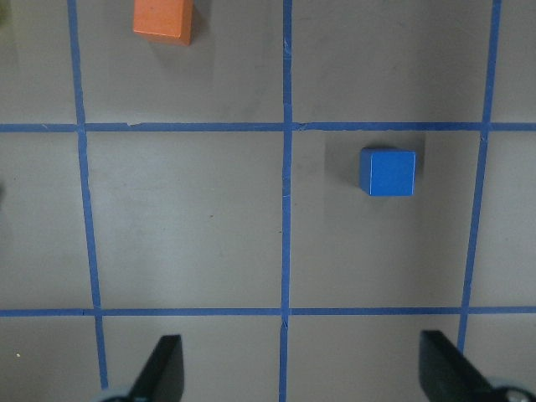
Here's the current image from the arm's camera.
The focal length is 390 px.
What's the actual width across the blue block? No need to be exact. 6 cm
